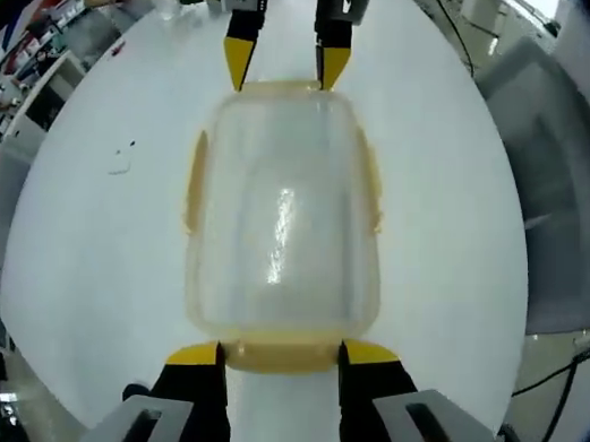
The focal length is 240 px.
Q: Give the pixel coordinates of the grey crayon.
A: I can't see the grey crayon here.
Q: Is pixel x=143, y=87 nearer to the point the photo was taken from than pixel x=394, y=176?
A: No.
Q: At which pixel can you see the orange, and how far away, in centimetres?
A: No orange in view, so I can't say.
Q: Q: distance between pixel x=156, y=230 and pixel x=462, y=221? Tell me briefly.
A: Taking depth into account, pixel x=156, y=230 and pixel x=462, y=221 are 35.9 centimeters apart.
